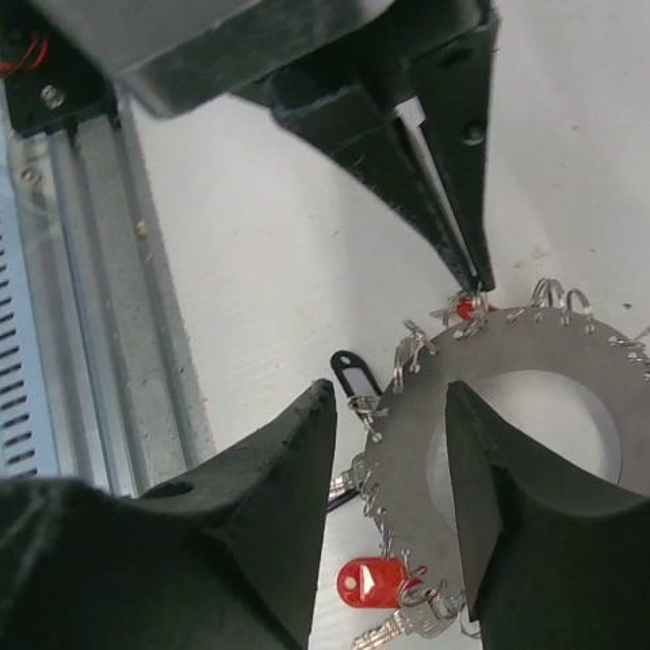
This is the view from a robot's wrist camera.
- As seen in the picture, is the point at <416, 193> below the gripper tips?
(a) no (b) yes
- a
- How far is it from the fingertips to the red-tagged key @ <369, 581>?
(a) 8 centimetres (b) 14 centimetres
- b
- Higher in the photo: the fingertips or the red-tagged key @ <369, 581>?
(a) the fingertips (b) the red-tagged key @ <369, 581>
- a
